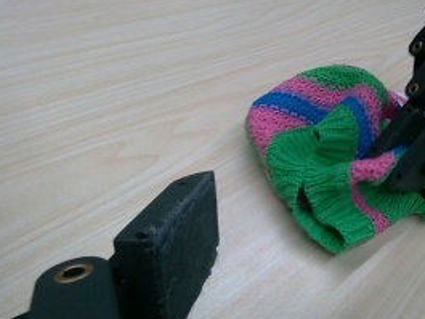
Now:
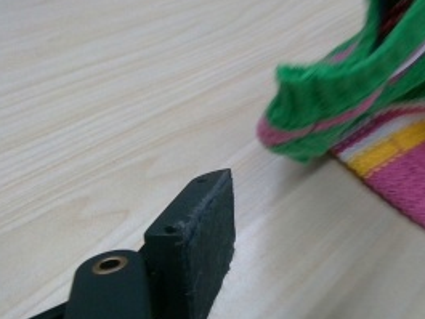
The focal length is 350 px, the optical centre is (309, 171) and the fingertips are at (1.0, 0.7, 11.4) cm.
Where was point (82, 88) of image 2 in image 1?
[122, 59]
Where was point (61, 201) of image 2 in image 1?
[102, 143]
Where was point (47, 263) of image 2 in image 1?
[89, 187]
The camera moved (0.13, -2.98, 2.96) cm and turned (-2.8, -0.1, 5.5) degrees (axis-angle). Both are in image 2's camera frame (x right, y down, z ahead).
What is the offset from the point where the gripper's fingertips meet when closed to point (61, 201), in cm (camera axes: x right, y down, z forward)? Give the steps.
Match in image 1: (102, 143)
Lens distortion: small
Corrected for the turn = (102, 143) rotated by (2.8, 0.1, -5.5) degrees = (99, 146)
Shift in y = 146 − 201 = -55 px
Pixels from centre = 146 − 171 = -25 px
Depth = (focal length × move down − pixels from centre × move ahead) / shift = (350 × (-2.98) − (-25) × 2.96) / (-55) = (-1043 − (-74)) / (-55) = -969 / (-55) = 17.6 cm
Right of the camera = (x − centre x) × depth / focal length = (61 − 309) × 17.6 / 350 = -12.5 cm
Down from the camera = (y − centre y) × depth / focal length = (201 − 171) × 17.6 / 350 = 1.5 cm
From the fingertips = (right, down, depth) − fingertips = (-12.5, 1.5, 17.6) − (1.0, 0.7, 11.4) = (-13.5, 0.8, 6.2) cm
If I closed now, would that point be between the fingertips? no
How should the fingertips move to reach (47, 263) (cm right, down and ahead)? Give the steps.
Match in image 1: (89, 187)
Lens distortion: small
Corrected for the turn = (89, 187) rotated by (2.8, 0.1, -5.5) degrees = (92, 191)
Shift in y = 191 − 263 = -72 px
Pixels from centre = 191 − 171 = 20 px
Depth = (focal length × move down − pixels from centre × move ahead) / shift = (350 × (-2.98) − 20 × 2.96) / (-72) = (-1043 − 59.2) / (-72) = -1102.2 / (-72) = 15.3 cm
Right of the camera ≈ -11.6 cm
Down from the camera ≈ 4.1 cm
From the fingertips = (right, down, depth) − fingertips = (-11.6, 4.1, 15.3) − (1.0, 0.7, 11.4) = (-12.6, 3.4, 3.9) cm
If I closed now, would that point be between the fingertips? no
